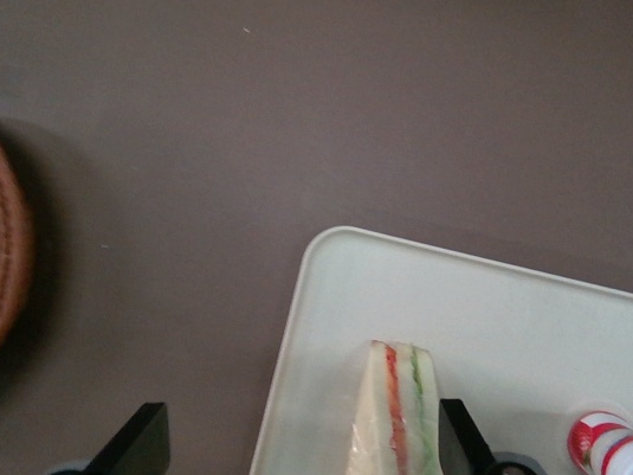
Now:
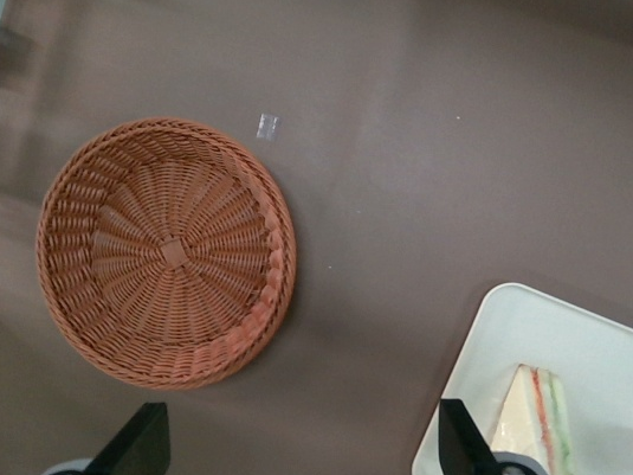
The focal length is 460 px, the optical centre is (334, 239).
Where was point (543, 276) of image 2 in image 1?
[386, 214]
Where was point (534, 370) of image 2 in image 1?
[390, 346]
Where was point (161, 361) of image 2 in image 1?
out of view
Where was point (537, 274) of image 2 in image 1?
[378, 212]
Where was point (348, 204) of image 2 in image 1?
[119, 159]
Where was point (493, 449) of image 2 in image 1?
[354, 472]
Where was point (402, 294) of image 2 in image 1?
[202, 267]
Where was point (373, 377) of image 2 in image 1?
[177, 390]
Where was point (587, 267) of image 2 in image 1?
[442, 192]
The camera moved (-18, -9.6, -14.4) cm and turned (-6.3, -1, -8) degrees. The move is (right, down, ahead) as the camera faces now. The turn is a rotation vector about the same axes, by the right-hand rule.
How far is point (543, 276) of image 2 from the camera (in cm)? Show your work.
Match in image 1: (386, 214)
Lens distortion: small
Without the rotation = (386, 214) rotated by (6.3, 1, 8) degrees = (401, 171)
Disparity in x = 401 - 543 = -142 px
Pixels from centre = 401 - 334 = 67 px
Depth = (focal length · move right - pixels from centre · move ahead) / disparity = (460 · (-18) - 67 · (-14.4)) / (-142) = (-8280 - (-964.8)) / (-142) = -7315.2 / (-142) = 51.5 cm
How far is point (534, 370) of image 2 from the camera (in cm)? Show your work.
Match in image 1: (390, 346)
Lens distortion: small
Without the rotation = (390, 346) rotated by (6.3, 1, 8) degrees = (385, 301)
Disparity in x = 385 - 534 = -149 px
Pixels from centre = 385 - 334 = 51 px
Depth = (focal length · move right - pixels from centre · move ahead) / disparity = (460 · (-18) - 51 · (-14.4)) / (-149) = (-8280 - (-734.4)) / (-149) = -7545.6 / (-149) = 50.6 cm
